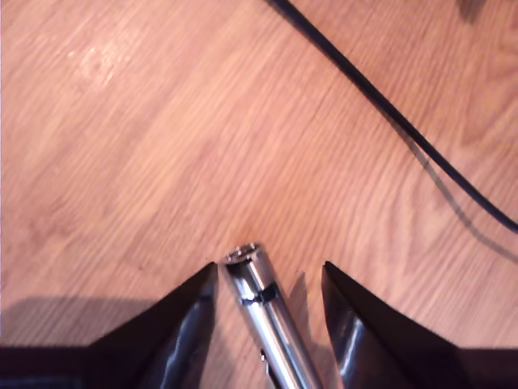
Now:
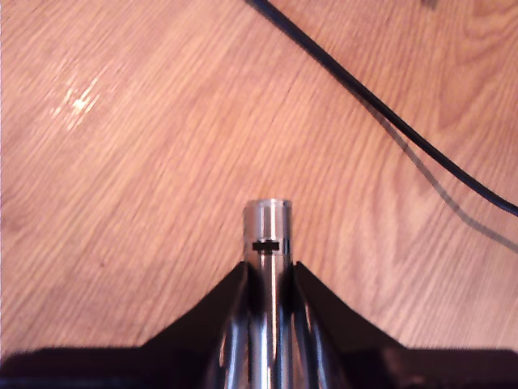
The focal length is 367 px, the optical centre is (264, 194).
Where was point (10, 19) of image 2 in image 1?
[60, 33]
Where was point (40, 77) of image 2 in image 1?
[89, 92]
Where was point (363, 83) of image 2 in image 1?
[392, 99]
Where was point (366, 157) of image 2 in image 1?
[387, 172]
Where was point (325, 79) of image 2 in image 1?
[355, 95]
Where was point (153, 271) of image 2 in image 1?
[184, 275]
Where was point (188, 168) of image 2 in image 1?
[220, 181]
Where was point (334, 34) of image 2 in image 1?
[368, 48]
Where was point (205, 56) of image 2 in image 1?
[242, 71]
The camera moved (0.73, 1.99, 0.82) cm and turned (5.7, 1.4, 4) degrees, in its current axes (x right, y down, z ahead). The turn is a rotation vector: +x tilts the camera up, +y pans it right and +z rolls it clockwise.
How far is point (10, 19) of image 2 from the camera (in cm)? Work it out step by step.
In image 1: (60, 33)
Lens distortion: small
Corrected for the turn = (60, 33) rotated by (-5.7, -1.4, -4) degrees = (46, 87)
Disparity in y = 87 - 19 = 68 px
Pixels from centre = 87 - 194 = -107 px
Depth = (focal length * move down - pixels from centre * move ahead) / disparity = (367 * 1.99 - (-107) * 0.82) / 68 = (730.33 - (-87.74)) / 68 = 818.07 / 68 = 12.0 cm
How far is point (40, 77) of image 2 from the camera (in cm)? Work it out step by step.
In image 1: (89, 92)
Lens distortion: small
Corrected for the turn = (89, 92) rotated by (-5.7, -1.4, -4) degrees = (76, 142)
Disparity in y = 142 - 77 = 65 px
Pixels from centre = 142 - 194 = -52 px
Depth = (focal length * move down - pixels from centre * move ahead) / disparity = (367 * 1.99 - (-52) * 0.82) / 65 = (730.33 - (-42.64)) / 65 = 772.97 / 65 = 11.9 cm
